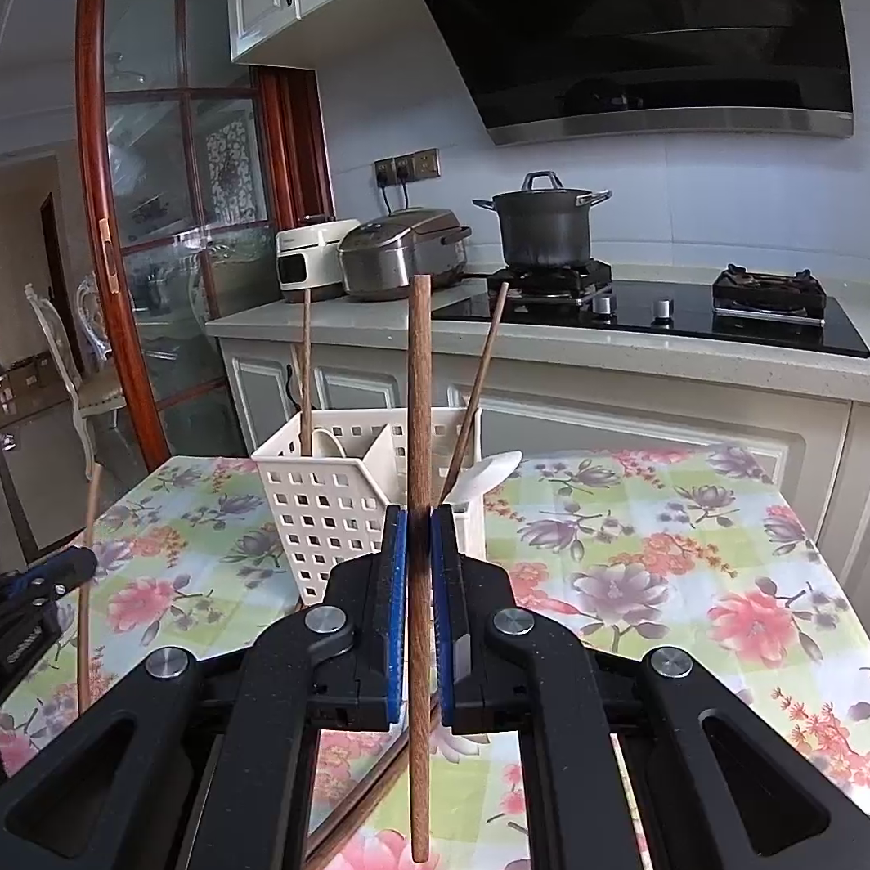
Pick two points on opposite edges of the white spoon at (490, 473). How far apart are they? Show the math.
Physical size ≈ 6.0 cm
Endpoints: (444, 498), (522, 456)
Size in the image = √((522 - 444)² + (498 - 456)²) = 89 px
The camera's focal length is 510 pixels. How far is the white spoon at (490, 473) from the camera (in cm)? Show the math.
Distance = focal length × physical size / size in the image = 510 × 6.0 / 89 = 34.4 cm
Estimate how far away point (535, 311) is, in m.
0.892
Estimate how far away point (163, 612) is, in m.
0.389
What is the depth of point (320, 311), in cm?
123.2
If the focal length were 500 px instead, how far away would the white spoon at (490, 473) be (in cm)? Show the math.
Distance = focal length × physical size / size in the image = 500 × 6.0 / 89 = 33.7 cm
